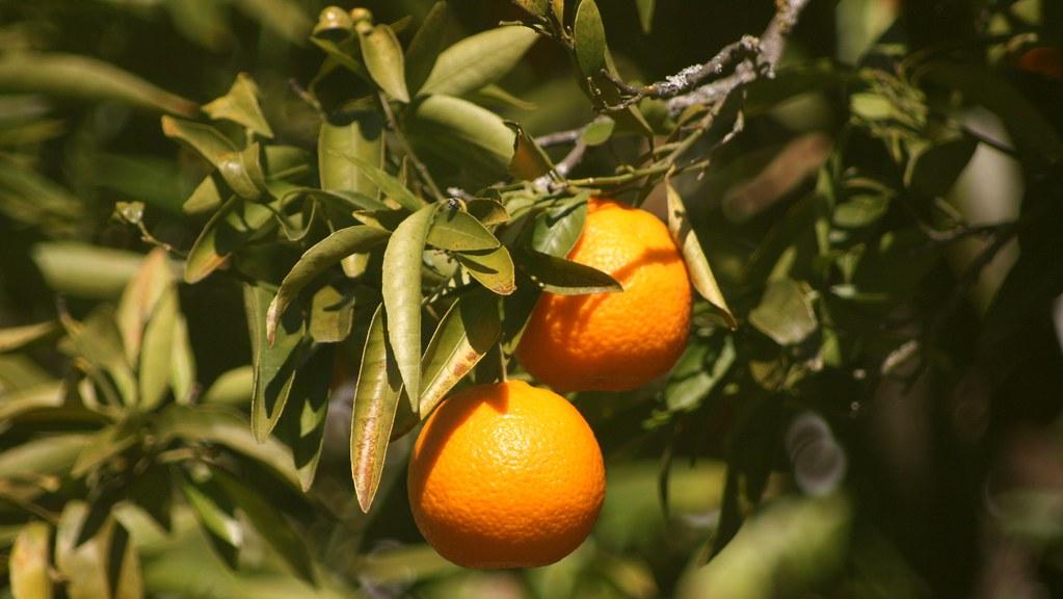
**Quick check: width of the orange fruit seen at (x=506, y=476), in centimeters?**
7.3 centimeters

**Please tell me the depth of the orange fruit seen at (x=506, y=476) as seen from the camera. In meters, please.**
0.634 meters

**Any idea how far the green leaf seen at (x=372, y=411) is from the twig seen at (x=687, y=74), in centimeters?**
17.8 centimeters

